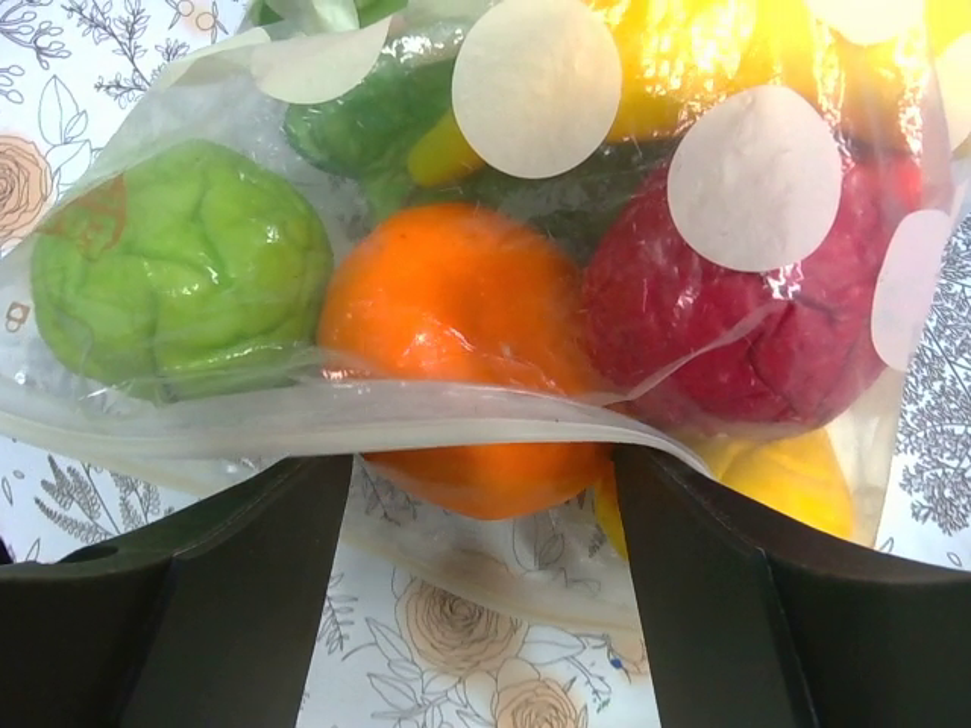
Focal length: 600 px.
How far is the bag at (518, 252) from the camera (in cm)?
12.2
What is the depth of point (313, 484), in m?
0.119
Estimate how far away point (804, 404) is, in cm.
10.9
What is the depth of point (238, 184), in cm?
12.5
